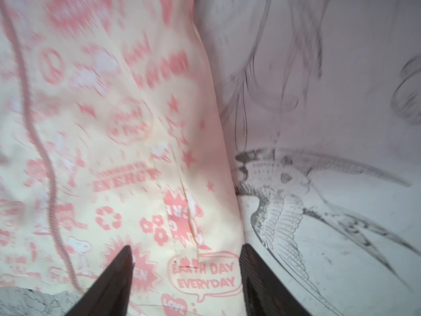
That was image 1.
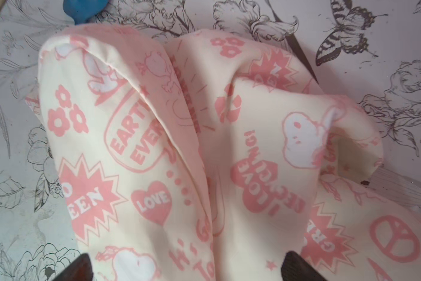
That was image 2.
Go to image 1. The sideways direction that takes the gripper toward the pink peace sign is left.
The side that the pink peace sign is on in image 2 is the right.
